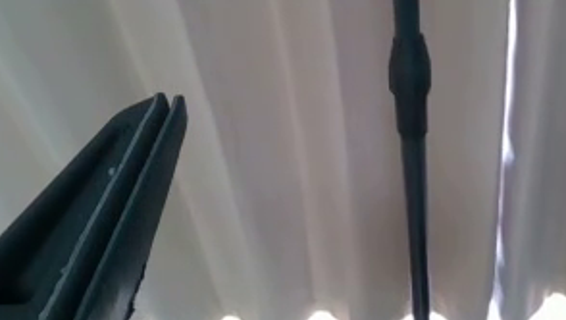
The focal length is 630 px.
Q1. Determine whether point (x=389, y=309) is positioned at a distance of less than 80 cm from the camera.
[1] No
[2] Yes
A1. 1

Q2. Determine whether point (x=137, y=39) is positioned at a distance of less than 50 cm from the camera.
[1] No
[2] Yes
A2. 1

Q3. Determine whether point (x=212, y=270) is positioned at a distance of less than 60 cm from the camera.
[1] No
[2] Yes
A3. 1

